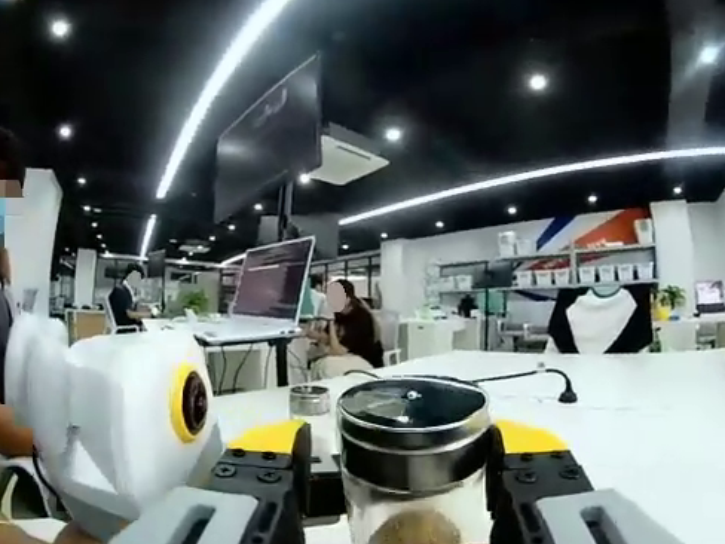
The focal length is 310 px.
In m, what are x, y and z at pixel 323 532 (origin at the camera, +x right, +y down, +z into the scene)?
(-0.037, 0.198, 0.177)

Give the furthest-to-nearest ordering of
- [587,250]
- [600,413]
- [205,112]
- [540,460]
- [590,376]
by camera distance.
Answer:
[587,250] → [205,112] → [590,376] → [600,413] → [540,460]

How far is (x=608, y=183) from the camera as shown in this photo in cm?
372.6

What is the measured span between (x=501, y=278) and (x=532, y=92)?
2298 millimetres

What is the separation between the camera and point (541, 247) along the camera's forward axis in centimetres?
486.6

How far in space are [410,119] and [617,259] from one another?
12.243 feet

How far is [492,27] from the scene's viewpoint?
66.76 inches

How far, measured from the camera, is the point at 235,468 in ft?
0.214

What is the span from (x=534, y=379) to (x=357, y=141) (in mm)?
2980

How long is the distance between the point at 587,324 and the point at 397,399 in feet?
3.998

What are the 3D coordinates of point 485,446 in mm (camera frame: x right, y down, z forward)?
(40, 58, 87)

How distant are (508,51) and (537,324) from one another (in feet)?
12.873

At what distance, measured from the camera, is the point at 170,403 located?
7.5cm

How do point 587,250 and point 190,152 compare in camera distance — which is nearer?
point 190,152

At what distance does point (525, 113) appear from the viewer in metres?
2.700

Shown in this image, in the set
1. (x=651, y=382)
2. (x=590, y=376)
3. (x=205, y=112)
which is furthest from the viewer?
(x=205, y=112)

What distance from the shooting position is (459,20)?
66.61 inches

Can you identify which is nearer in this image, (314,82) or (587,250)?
(314,82)

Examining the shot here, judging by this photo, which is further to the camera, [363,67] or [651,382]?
[363,67]

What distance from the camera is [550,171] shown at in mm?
3170

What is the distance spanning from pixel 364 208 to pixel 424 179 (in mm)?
1260

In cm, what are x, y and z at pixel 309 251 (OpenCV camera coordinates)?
(-13.7, -5.2, 80.2)

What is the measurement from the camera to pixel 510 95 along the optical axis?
2.470 m
